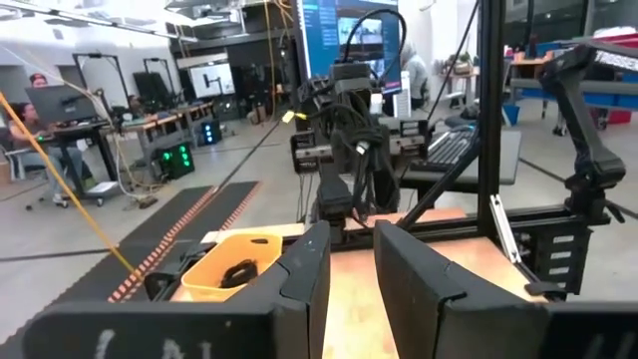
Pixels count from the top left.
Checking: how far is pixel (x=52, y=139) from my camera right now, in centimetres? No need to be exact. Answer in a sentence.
Along the camera's viewing axis, pixel (x=52, y=139) is 353cm out.
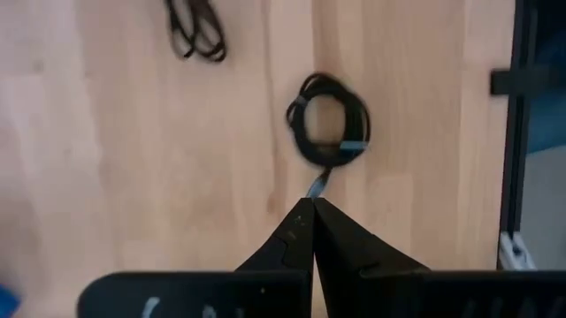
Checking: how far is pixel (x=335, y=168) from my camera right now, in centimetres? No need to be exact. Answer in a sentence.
Along the camera's viewing axis, pixel (x=335, y=168) is 29cm out.
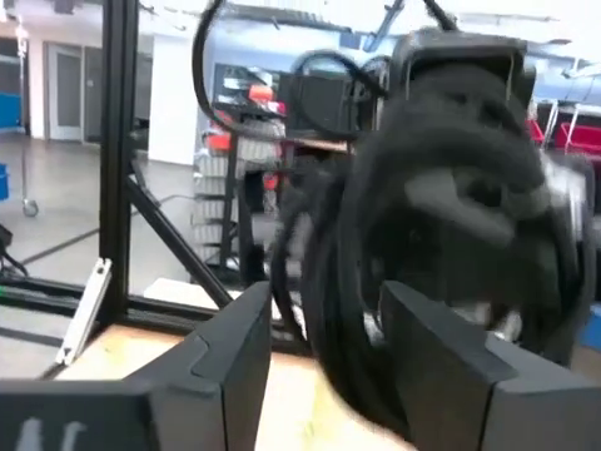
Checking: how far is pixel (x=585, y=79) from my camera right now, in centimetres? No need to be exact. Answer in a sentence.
Along the camera's viewing axis, pixel (x=585, y=79) is 469cm out.
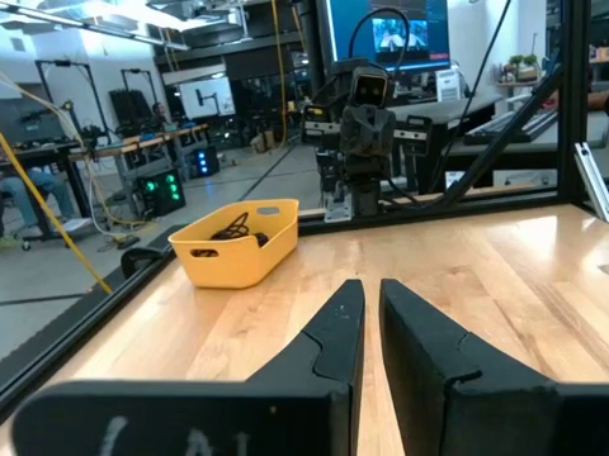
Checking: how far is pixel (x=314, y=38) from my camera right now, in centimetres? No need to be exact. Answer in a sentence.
Along the camera's viewing axis, pixel (x=314, y=38) is 107cm out.
